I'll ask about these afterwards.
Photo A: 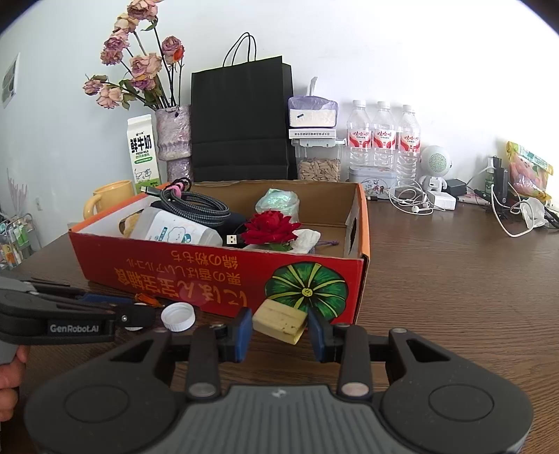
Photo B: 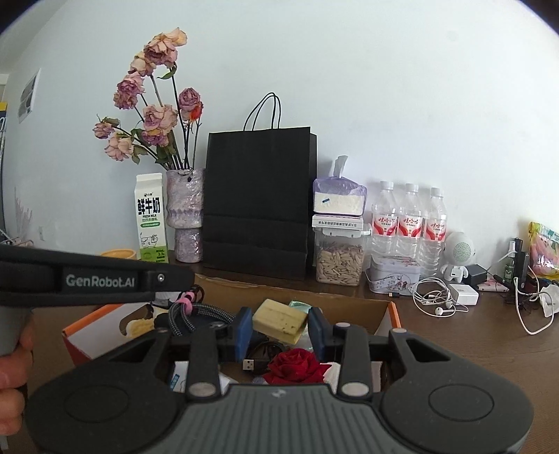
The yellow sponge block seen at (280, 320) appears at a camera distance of 144 mm.
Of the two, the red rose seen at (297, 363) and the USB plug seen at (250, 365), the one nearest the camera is the red rose.
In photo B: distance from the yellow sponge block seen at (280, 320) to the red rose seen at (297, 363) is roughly 96 mm
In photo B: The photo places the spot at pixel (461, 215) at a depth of 535 mm.
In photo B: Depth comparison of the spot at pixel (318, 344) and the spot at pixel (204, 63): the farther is the spot at pixel (204, 63).
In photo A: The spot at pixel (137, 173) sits 608 mm from the camera.
